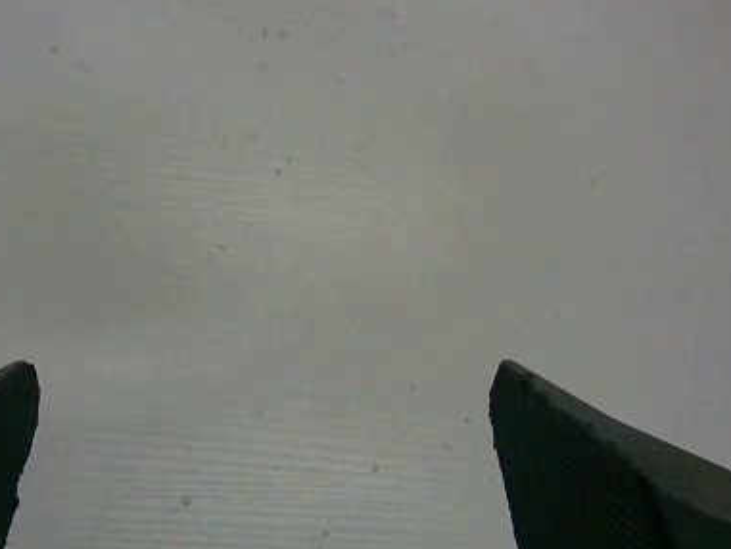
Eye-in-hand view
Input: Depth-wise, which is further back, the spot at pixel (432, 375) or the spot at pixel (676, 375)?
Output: The spot at pixel (676, 375) is further away.
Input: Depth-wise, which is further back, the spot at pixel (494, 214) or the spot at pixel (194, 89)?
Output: The spot at pixel (494, 214) is further away.
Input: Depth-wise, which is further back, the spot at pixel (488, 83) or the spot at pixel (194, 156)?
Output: The spot at pixel (488, 83) is further away.
